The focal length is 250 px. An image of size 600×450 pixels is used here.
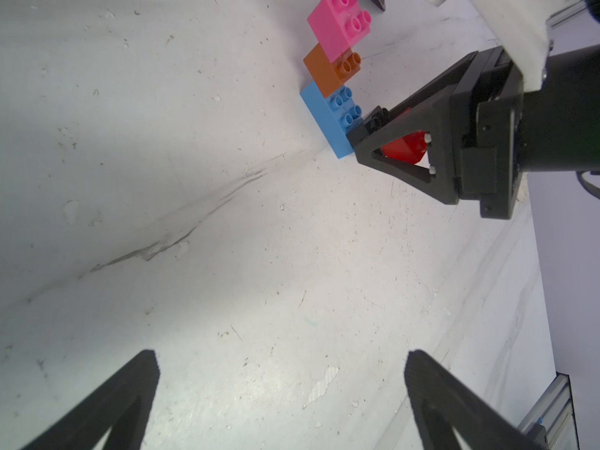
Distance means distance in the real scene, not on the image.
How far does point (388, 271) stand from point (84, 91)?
0.871 feet

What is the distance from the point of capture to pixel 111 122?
0.434ft

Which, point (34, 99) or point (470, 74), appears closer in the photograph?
point (34, 99)

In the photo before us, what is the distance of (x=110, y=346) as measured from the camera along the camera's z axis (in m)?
0.123

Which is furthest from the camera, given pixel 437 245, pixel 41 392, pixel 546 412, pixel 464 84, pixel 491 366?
pixel 546 412

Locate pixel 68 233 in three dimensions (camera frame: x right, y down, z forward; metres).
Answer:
(-0.113, 0.004, 0.117)

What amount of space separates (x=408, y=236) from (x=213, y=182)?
0.720 ft

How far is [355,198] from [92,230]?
199 millimetres

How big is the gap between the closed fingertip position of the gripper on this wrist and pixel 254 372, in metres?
0.085

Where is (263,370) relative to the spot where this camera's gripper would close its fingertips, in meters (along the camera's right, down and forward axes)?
(-0.020, 0.042, 0.074)

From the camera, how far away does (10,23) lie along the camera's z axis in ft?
0.366

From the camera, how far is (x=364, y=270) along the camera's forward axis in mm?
238

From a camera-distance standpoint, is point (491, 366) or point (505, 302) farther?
point (505, 302)

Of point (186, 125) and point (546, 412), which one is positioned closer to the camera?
point (186, 125)

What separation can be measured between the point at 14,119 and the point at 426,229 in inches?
13.80

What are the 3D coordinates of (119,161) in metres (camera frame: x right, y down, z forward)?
(-0.099, -0.033, 0.133)

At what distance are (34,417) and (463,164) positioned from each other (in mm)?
236

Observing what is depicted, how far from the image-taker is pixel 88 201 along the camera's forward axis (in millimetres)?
123

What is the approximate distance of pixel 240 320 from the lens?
0.539 ft

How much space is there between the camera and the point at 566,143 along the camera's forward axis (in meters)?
0.129

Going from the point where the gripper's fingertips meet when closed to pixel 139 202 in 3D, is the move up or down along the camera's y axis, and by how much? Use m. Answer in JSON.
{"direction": "up", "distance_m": 0.061}

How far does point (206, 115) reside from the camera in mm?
164

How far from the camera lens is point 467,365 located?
33.3 cm

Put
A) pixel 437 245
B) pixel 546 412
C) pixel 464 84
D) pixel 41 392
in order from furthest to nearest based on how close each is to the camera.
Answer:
1. pixel 546 412
2. pixel 437 245
3. pixel 464 84
4. pixel 41 392

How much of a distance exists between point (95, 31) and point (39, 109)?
5.2 cm

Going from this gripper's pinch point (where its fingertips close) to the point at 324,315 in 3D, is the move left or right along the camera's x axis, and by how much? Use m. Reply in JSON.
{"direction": "right", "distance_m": 0.024}

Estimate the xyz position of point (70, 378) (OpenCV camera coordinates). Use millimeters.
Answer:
(-107, 67, 113)
